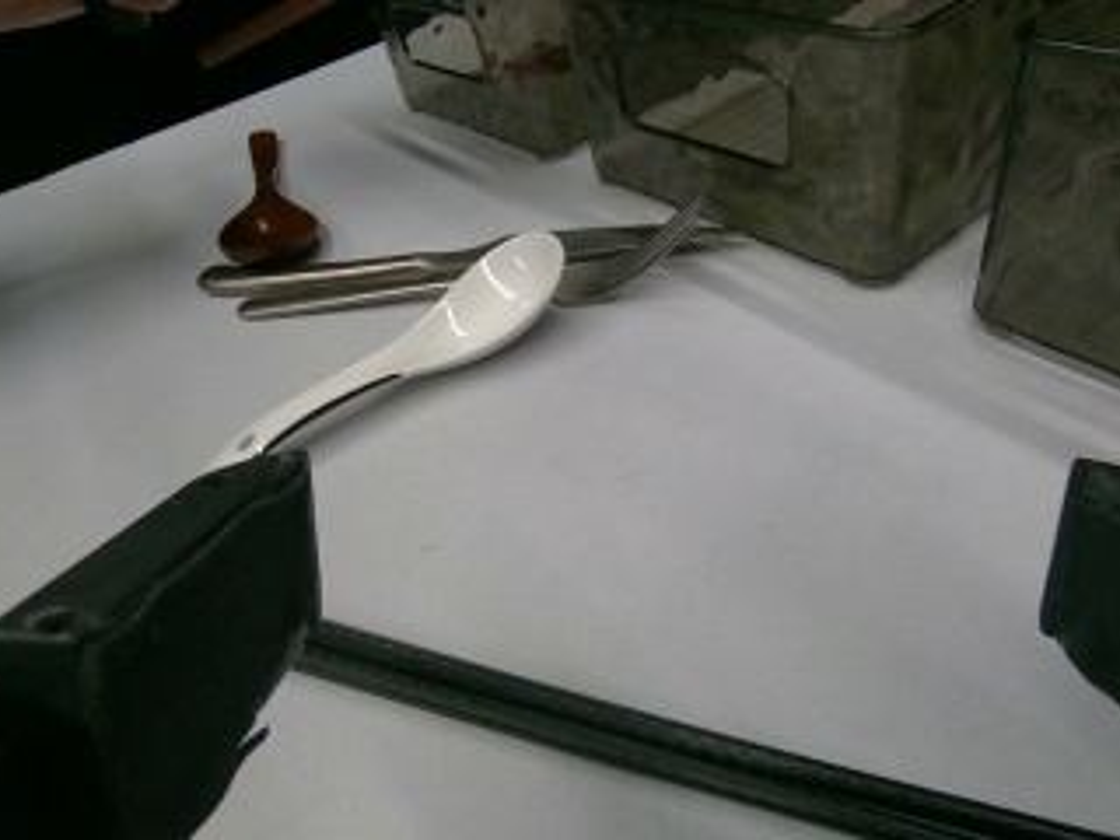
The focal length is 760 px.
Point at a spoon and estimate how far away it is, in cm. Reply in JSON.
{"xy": [502, 292], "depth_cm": 24.7}
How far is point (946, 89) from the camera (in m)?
0.206
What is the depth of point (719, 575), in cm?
17.3
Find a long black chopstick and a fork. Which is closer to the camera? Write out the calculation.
Long black chopstick: pixel (845, 799), depth ≈ 13.3 cm
Fork: pixel (593, 281), depth ≈ 26.4 cm
Depths: 13.3 < 26.4
Closer: long black chopstick
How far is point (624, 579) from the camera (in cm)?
17.8
